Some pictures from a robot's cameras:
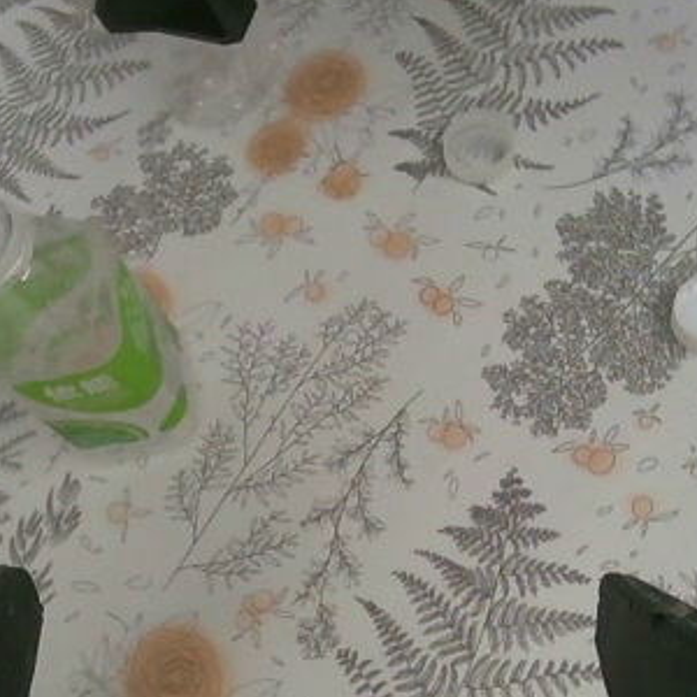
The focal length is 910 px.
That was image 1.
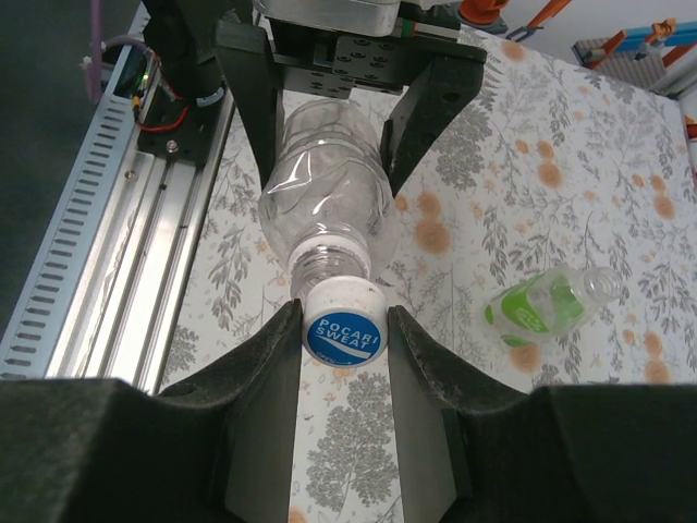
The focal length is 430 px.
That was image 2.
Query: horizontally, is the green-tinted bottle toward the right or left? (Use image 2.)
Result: right
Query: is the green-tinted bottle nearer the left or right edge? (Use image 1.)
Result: left
